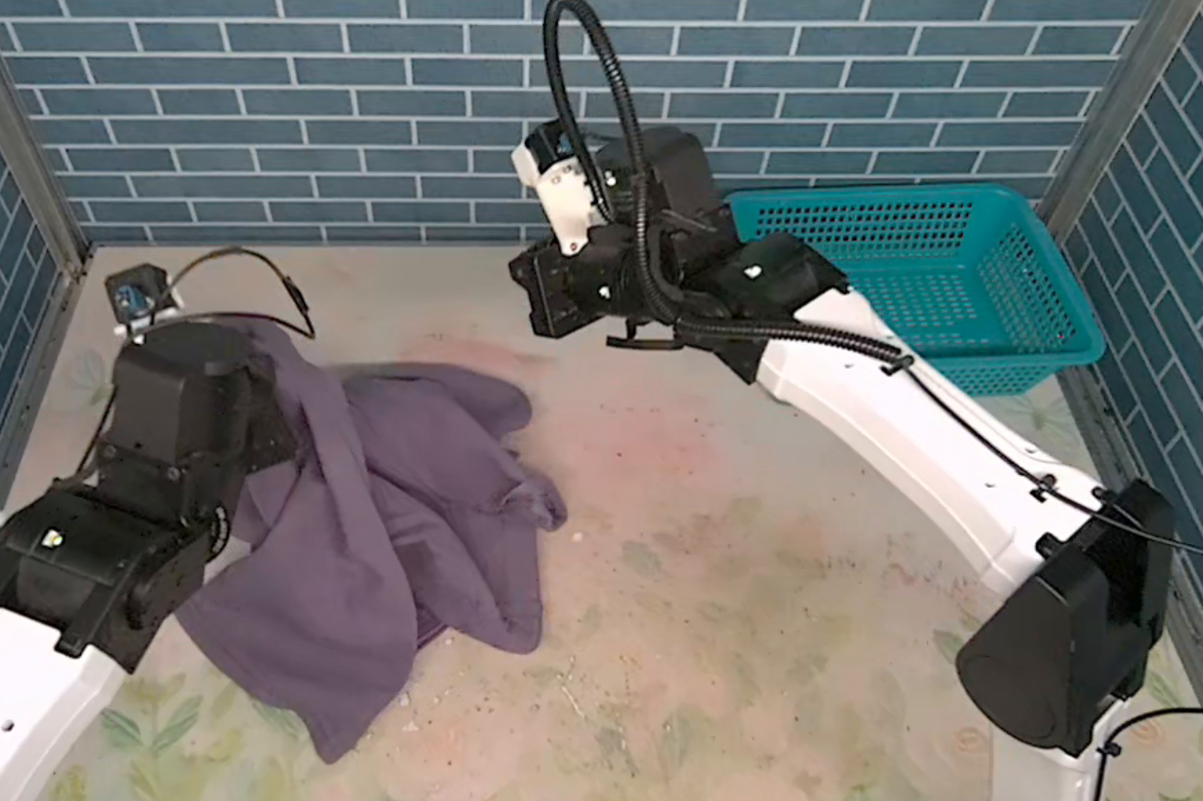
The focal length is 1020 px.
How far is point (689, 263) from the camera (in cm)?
62.7
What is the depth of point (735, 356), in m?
0.59
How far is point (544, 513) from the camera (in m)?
0.91
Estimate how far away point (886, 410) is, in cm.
53.8
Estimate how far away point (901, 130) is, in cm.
114.2
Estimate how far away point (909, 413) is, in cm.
53.6
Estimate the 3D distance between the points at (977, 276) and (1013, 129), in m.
0.17
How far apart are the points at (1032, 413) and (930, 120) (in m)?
0.34
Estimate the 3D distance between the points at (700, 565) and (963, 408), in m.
0.47
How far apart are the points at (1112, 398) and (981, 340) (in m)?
0.16
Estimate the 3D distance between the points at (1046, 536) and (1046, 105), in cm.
79.6
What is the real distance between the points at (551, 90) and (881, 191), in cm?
64.1
